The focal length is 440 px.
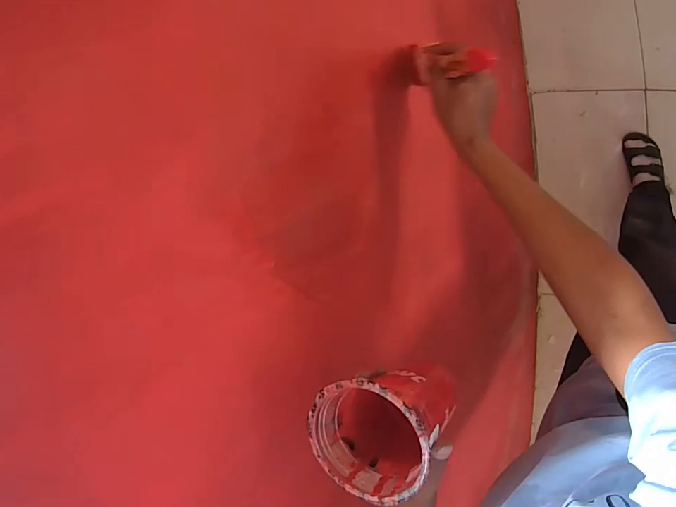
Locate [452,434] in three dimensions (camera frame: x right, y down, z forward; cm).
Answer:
(20.6, 33.7, 73.7)

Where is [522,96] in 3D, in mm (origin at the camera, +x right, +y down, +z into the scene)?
(478, -412, 1014)

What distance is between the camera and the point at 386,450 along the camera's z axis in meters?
0.316

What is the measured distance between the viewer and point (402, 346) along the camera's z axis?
1.877 ft

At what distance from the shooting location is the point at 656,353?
0.746 feet

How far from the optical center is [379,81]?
1.565ft

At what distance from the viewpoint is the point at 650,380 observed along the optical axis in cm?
20.8

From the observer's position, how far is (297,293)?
40.8 cm

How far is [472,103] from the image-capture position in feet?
1.300

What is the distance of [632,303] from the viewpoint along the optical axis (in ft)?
0.912

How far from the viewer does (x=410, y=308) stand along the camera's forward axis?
1.922 feet

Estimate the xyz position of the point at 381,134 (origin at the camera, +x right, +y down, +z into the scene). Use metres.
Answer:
(0.051, -0.141, 0.501)
